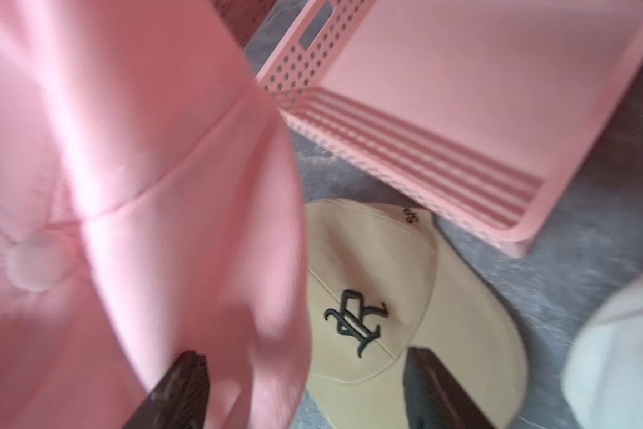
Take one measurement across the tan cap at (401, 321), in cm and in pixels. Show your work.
Real size ~ 17.2 cm
Endpoints: (309, 393), (469, 269)
Size in pixels = sqrt((469 - 309)**2 + (393 - 269)**2) = 202 px
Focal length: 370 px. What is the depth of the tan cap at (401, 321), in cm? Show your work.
Distance from the camera = focal length * real size / size in pixels = 370 * 17.2 / 202 = 31.5 cm
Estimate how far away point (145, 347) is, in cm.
9.7
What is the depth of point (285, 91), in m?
0.49
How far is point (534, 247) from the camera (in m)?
0.30
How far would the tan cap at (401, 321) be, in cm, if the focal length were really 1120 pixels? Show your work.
Distance from the camera = focal length * real size / size in pixels = 1120 * 17.2 / 202 = 95.4 cm
